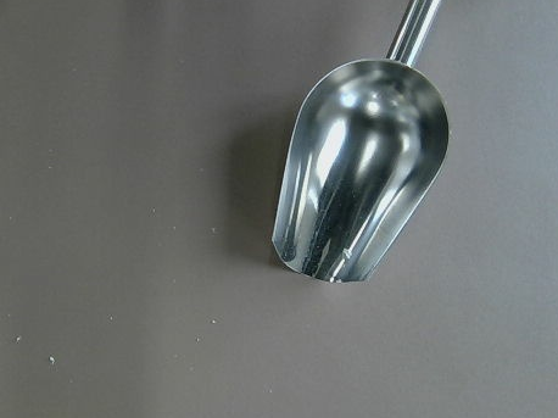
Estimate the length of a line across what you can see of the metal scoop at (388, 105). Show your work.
Physical size ≈ 8.4 cm
Edge pixels: (313, 88), (446, 119)
Size in the image = √((446 − 313)² + (119 − 88)²) = 137 px
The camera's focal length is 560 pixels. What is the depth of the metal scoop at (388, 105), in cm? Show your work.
Depth = focal length × physical size / size in the image = 560 × 8.4 / 137 = 34.3 cm
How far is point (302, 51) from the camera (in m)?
0.40
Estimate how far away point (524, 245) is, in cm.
39.1
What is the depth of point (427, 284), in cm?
39.0
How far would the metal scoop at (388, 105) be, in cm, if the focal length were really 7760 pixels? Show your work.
Depth = focal length × physical size / size in the image = 7760 × 8.4 / 137 = 475.8 cm
